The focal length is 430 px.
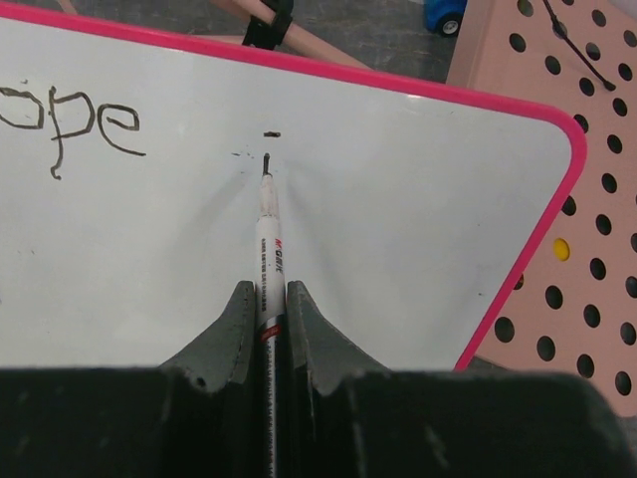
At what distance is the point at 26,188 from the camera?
8.40 inches

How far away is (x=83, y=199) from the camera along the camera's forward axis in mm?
216

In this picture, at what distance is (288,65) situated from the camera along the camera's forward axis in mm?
182

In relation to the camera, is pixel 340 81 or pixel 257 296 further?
pixel 340 81

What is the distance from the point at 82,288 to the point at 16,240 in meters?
0.045

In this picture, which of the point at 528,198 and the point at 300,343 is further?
the point at 528,198

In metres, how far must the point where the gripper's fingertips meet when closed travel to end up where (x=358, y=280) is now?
0.096

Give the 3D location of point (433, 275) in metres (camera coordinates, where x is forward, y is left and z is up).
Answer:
(0.235, -0.061, -0.019)

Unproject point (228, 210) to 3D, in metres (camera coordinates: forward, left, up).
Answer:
(0.217, 0.046, 0.015)

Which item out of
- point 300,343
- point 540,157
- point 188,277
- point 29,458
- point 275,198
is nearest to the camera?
point 29,458

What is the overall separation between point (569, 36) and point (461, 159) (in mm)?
335

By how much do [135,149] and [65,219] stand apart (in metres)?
0.063

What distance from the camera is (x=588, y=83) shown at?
437 millimetres

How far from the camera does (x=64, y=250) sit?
23.4cm

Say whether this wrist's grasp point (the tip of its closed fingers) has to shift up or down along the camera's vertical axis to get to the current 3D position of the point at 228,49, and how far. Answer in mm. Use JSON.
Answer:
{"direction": "up", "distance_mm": 98}

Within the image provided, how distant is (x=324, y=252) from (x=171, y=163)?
90 millimetres

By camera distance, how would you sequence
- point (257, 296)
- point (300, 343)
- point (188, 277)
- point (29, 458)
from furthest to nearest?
1. point (188, 277)
2. point (257, 296)
3. point (300, 343)
4. point (29, 458)

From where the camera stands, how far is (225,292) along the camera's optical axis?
24.5 centimetres

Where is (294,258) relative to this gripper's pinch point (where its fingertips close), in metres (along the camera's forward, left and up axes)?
(0.082, -0.002, 0.007)

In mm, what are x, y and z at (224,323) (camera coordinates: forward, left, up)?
(98, 22, -20)

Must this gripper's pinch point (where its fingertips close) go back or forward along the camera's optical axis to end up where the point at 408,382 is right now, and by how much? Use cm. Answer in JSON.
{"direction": "back", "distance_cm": 11.6}

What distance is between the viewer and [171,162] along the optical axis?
20.4 cm

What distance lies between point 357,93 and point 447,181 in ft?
0.198

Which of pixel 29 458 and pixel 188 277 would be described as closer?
pixel 29 458

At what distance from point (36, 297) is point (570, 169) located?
11.97 inches

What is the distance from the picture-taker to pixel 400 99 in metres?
0.190

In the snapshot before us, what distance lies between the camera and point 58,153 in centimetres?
20.3
